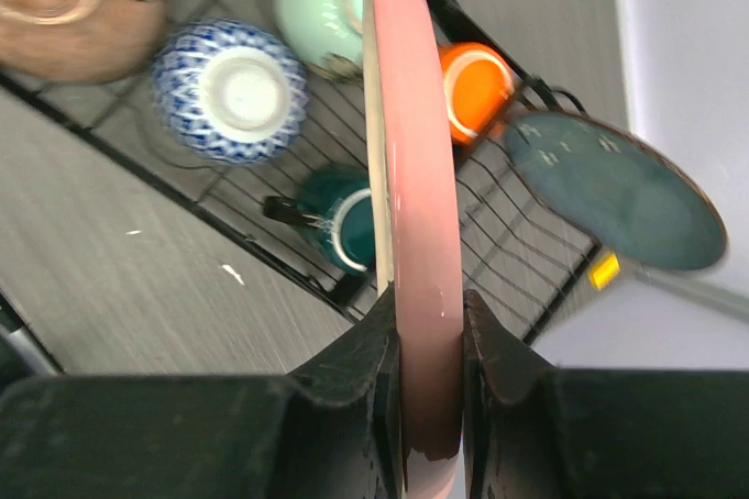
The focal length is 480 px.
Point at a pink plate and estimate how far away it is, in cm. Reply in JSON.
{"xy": [420, 169], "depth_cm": 10.2}
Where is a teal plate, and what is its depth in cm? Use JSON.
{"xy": [598, 177], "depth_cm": 41.2}
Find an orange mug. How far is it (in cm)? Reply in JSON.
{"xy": [475, 69], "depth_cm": 39.7}
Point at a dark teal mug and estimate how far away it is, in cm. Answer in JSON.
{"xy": [327, 212], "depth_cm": 36.8}
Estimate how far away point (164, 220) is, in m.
0.408
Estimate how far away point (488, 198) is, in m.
0.576
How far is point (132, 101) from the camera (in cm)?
36.0
